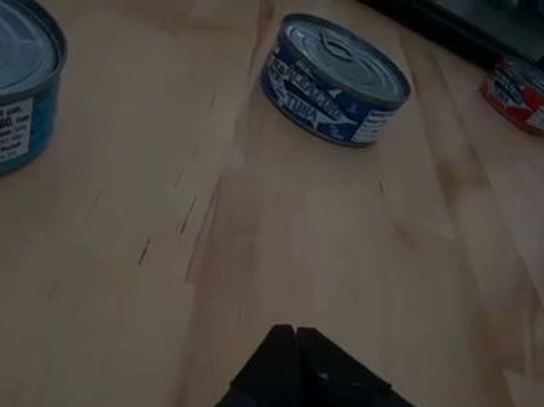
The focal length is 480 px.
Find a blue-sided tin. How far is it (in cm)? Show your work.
Location: (333, 81)
Endpoints: (274, 46), (388, 118)
Size in pixels = √((388 − 274)² + (118 − 46)²) = 135 px
True size ≈ 7.4 cm
Distance from the camera = focal length × true size ÷ size in pixels = 480 × 7.4 ÷ 135 = 26.3 cm
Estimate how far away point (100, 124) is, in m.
0.198
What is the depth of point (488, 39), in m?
0.534
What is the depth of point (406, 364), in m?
0.183
